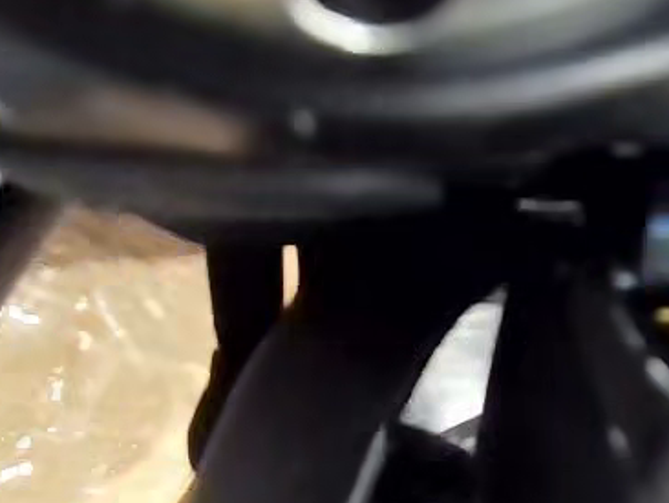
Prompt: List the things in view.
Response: Black rounded part, dark curved parts, shiny tan surface, pale patch

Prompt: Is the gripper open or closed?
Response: Can't tell; too dark and blurry

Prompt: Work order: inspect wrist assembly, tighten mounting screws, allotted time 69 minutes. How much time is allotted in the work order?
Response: The work order allots 69 minutes.

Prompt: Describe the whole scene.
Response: This is a blurry close-up, mostly filled by dark parts, with a rounded black piece across the top and curved black shapes below it. A tan surface with a shiny, plastic-like look shows at the left. A pale patch is visible through a gap between the dark shapes.

Prompt: Depth to the housing at 298,480, please. Use centimetres. Just the number.
Response: 6.8

